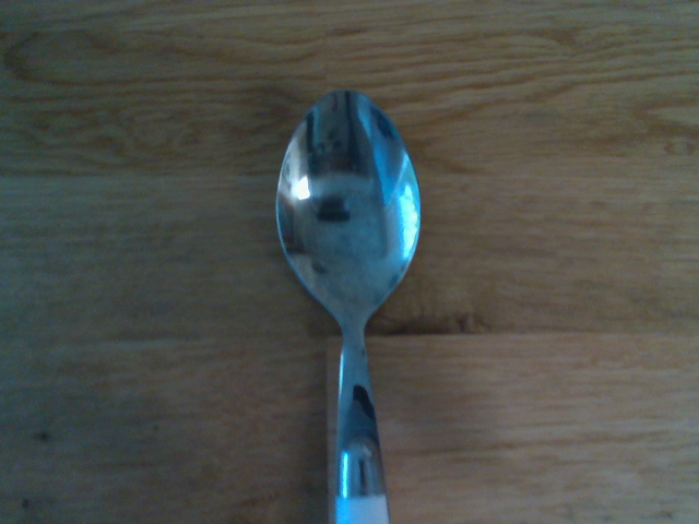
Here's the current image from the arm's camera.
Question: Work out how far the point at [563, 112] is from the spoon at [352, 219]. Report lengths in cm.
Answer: 8.6 centimeters

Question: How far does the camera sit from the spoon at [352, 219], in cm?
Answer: 20.0 centimeters

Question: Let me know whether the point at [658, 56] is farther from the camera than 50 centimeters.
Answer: no

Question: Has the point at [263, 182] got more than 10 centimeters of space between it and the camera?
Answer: yes

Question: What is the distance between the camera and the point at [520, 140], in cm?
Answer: 22.6 centimeters

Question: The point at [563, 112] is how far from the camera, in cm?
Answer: 22.8 centimeters

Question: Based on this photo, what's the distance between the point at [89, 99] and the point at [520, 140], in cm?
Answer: 14.9 centimeters

